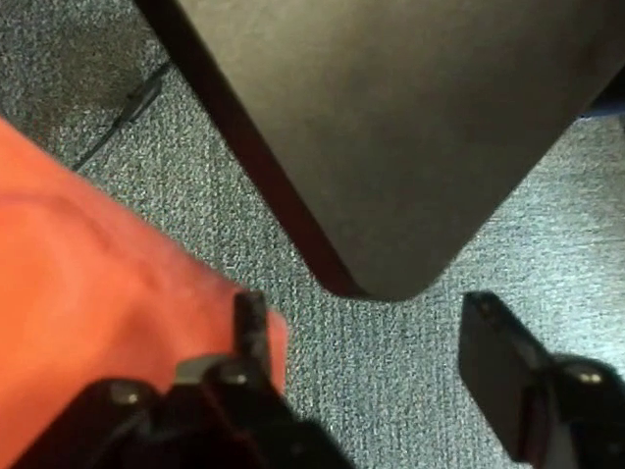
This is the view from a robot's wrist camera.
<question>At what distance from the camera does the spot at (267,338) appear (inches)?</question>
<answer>Approx. 5.5 in.</answer>
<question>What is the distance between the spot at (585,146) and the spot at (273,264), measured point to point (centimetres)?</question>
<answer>Approx. 72.4 cm.</answer>
